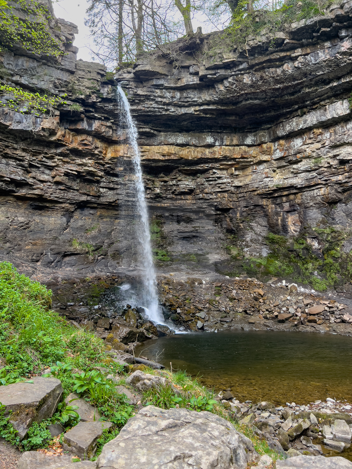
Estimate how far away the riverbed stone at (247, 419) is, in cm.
468.4
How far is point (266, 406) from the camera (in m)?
5.371
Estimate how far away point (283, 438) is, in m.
4.301
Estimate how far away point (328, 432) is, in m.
4.488
